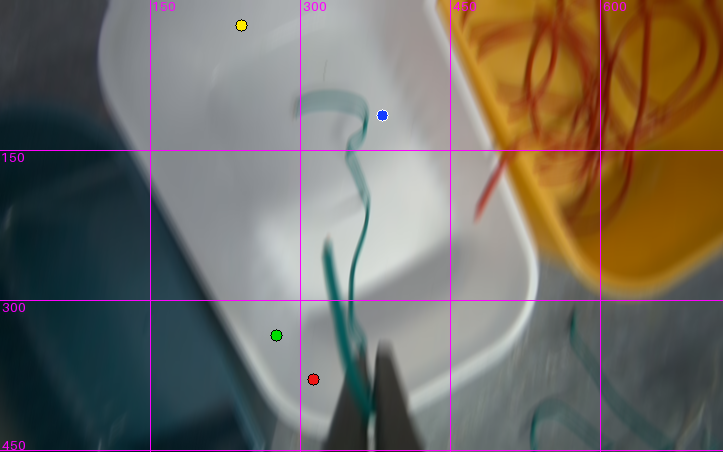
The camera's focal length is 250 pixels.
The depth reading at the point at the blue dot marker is one hundred ninety millimetres.
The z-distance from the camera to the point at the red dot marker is one hundred fifty-four millimetres.
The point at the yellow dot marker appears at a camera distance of one hundred fifty-eight millimetres.
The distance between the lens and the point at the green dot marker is one hundred fifty-four millimetres.
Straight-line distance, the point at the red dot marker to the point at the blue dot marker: one hundred seventy-four millimetres.
